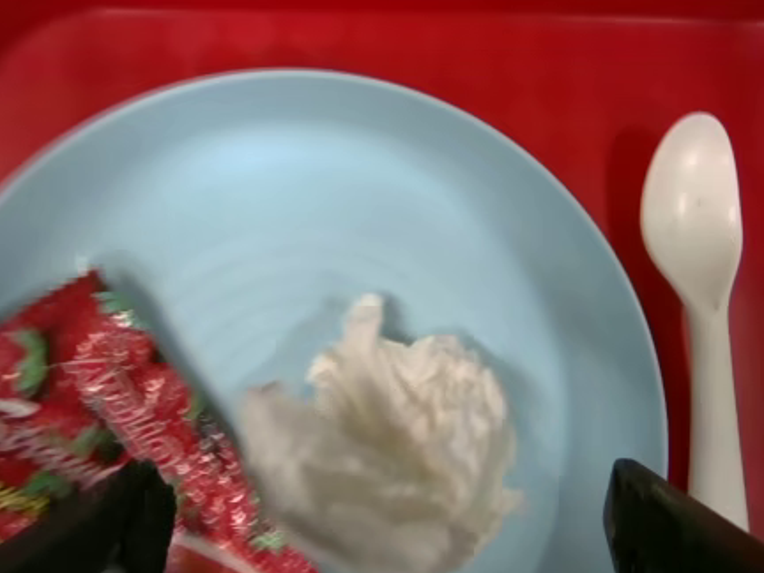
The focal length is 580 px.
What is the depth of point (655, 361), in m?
0.15
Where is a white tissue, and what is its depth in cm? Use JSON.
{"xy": [379, 462], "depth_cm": 15.4}
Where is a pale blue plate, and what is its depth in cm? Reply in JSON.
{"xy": [269, 193], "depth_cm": 15.3}
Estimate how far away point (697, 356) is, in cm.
16.9
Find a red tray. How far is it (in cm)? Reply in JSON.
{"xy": [575, 52], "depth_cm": 17.5}
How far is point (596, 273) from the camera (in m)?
0.15
